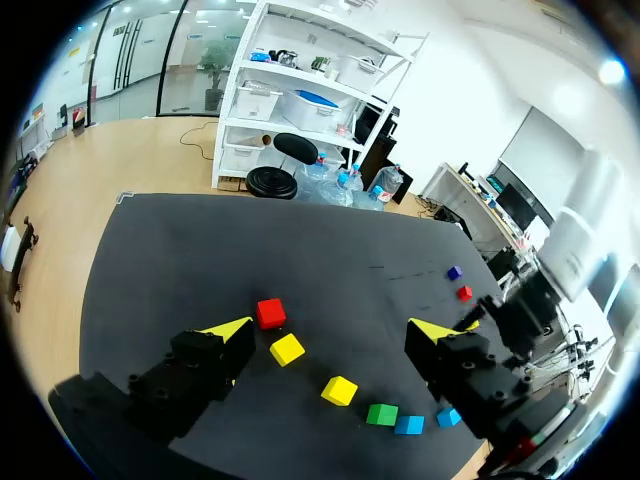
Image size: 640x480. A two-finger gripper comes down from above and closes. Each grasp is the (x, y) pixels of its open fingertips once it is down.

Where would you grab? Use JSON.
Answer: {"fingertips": [[267, 363], [300, 341]]}

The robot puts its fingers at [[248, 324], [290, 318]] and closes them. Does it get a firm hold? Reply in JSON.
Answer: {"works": true}

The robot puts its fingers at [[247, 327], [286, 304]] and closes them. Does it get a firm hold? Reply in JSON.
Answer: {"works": true}

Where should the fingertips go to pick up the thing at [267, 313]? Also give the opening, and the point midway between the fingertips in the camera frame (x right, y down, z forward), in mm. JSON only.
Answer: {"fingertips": [[250, 320], [286, 314]], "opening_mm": 53, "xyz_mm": [-82, 98, 264]}

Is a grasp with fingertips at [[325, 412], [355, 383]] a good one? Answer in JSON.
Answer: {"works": true}

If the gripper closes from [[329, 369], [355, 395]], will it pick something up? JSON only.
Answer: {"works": true}

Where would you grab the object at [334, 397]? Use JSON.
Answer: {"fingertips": [[315, 379], [353, 403]]}

